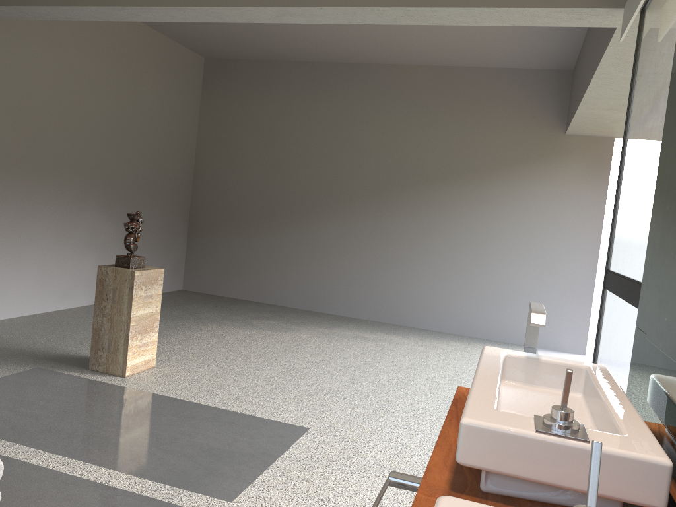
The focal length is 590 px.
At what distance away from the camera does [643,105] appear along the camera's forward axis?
6.07 meters

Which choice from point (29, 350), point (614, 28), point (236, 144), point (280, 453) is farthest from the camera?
point (236, 144)

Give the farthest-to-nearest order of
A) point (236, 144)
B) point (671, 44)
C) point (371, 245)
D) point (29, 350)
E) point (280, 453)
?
point (236, 144) → point (371, 245) → point (671, 44) → point (29, 350) → point (280, 453)

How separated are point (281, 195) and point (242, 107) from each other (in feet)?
4.03

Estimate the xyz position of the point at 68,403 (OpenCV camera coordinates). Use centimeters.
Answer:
(-149, 86, 324)

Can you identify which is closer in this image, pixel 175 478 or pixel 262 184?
pixel 175 478

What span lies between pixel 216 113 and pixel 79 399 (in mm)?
4879

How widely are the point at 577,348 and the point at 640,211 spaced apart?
3128mm

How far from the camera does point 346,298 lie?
7004 mm

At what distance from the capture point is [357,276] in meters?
6.96

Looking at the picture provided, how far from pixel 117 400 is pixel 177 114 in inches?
178

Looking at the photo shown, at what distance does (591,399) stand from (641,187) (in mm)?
2523

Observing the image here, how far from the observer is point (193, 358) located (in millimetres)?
4419

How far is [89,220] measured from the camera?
19.2 ft

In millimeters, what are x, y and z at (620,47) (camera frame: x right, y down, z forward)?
(1601, -1131, 3314)

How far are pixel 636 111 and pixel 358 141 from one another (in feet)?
9.93

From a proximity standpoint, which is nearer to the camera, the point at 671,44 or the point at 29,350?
the point at 29,350

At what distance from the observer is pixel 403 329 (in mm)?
6602

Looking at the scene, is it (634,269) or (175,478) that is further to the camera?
(634,269)

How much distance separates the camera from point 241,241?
7.40m

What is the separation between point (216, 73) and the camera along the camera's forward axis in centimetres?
744

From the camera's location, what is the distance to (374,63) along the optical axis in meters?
6.85

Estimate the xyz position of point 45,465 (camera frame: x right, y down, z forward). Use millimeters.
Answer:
(-1249, 929, 2502)
